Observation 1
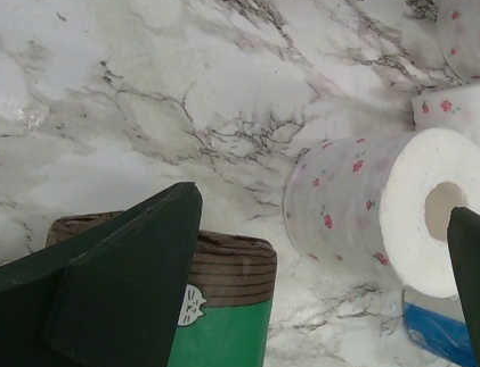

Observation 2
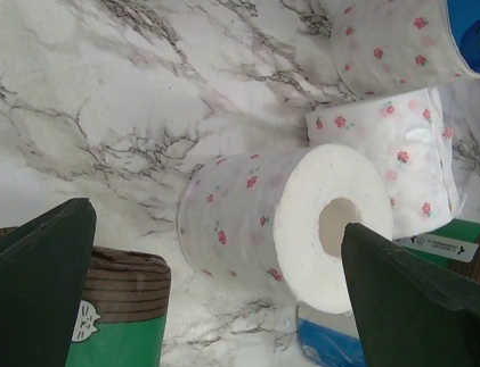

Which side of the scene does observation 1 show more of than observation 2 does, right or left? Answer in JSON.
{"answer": "left"}
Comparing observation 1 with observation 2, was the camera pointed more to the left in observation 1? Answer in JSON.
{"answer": "yes"}
